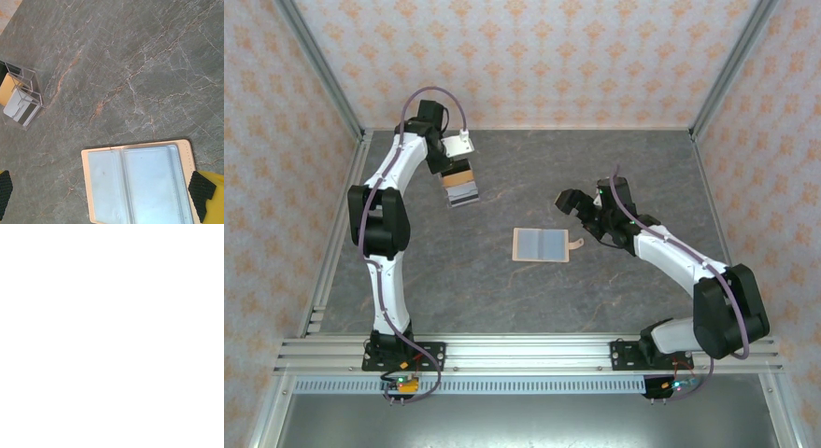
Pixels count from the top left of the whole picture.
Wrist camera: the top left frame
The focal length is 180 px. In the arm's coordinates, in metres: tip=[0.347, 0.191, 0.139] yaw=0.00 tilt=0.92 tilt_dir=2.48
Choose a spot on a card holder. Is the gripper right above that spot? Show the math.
Card holder: pixel (137, 184)
Where the gripper would land: (188, 151)
Error right in the picture ≈ -0.056 m
Error up in the picture ≈ -0.043 m
Picture right, in the arm's axes = (cos(yaw), sin(yaw)) = (cos(0.00), sin(0.00)) = (1.000, 0.000)
Picture up, in the arm's axes = (-sin(yaw), cos(yaw)) = (0.000, 1.000)
Move = error right × picture right + error up × picture up = -0.056 × (1.000, 0.000) + (-0.043) × (0.000, 1.000) = (-0.056, -0.043) m
Goal = tip + move = (0.347, 0.191) + (-0.056, -0.043) = (0.291, 0.148) m
Length of the move = √((-0.056)² + (-0.043)²) = 0.071 m
Lined up (within 0.02 m)? 0.071 ≥ 0.02, so no
